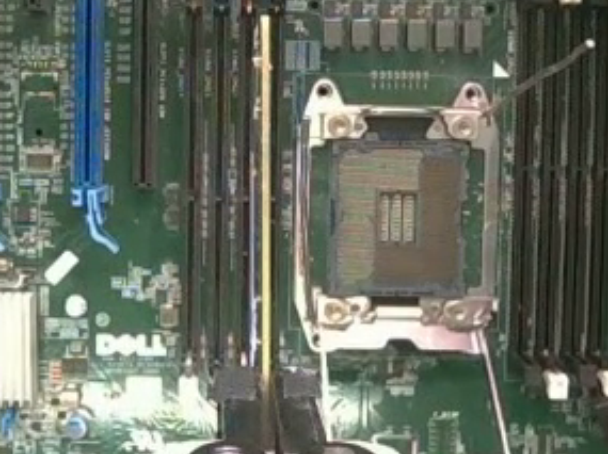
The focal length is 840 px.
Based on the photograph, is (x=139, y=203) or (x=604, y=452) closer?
(x=139, y=203)

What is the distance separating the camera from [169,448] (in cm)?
32.7

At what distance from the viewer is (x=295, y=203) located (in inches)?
12.55

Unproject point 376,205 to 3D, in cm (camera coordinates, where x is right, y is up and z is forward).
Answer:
(2.7, 0.9, 32.1)

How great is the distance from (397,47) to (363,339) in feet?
0.359

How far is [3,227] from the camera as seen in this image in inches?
12.24

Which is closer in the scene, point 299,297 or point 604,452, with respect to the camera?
point 299,297

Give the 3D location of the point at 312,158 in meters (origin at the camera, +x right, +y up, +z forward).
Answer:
(0.003, 0.026, 0.317)

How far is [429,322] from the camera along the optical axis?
32.4 centimetres

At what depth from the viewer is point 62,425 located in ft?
1.061

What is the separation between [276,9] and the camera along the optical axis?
30.5 centimetres

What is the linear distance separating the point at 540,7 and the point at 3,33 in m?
0.201

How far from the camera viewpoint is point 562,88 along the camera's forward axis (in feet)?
1.054

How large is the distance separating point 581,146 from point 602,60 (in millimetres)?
33

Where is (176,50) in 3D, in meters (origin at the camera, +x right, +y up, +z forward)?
(-0.048, 0.066, 0.307)

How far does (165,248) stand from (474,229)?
0.117m

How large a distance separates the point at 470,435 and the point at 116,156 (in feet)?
0.569

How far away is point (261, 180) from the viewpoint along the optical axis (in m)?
0.310

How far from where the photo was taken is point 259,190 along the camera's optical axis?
314 millimetres

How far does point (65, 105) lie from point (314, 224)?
104mm
